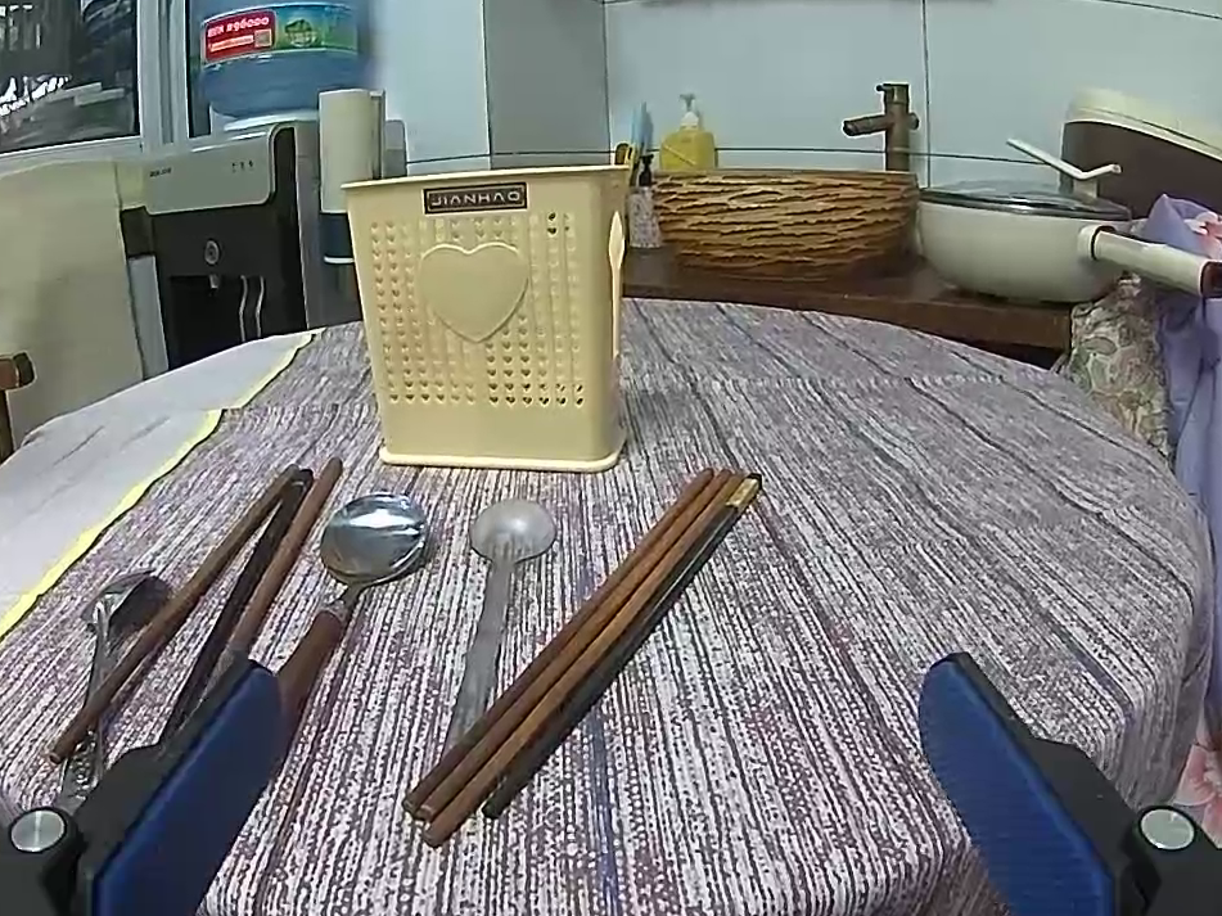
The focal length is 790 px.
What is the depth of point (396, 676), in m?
0.248
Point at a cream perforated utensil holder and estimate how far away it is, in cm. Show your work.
Position in the image: (486, 278)
Edge pixels: (364, 317), (618, 317)
Size in pixels = 618 − 364 = 254 px
Actual size ≈ 13.4 cm
Distance = focal length × actual size / size in pixels = 790 × 13.4 / 254 = 41.7 cm
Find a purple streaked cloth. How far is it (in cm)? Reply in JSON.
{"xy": [736, 892], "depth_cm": 16.0}
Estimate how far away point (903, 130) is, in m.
1.123
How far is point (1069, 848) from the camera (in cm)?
6.5
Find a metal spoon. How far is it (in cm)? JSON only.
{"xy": [508, 532], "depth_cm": 32.1}
